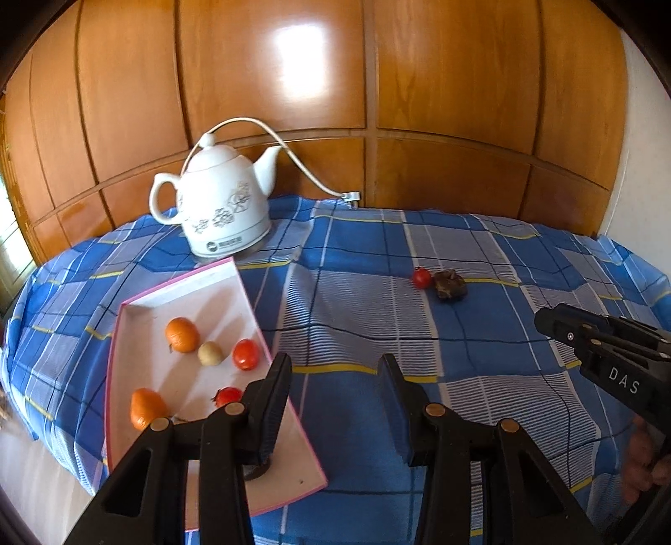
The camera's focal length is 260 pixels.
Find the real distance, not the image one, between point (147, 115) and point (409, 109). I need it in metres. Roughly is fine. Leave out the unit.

0.58

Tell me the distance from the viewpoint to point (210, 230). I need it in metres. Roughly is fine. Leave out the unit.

0.34

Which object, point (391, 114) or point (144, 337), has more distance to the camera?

point (391, 114)

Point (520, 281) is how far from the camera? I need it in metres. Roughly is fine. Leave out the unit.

0.33

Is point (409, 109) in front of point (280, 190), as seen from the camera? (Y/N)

Y

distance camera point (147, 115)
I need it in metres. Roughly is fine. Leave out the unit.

0.37

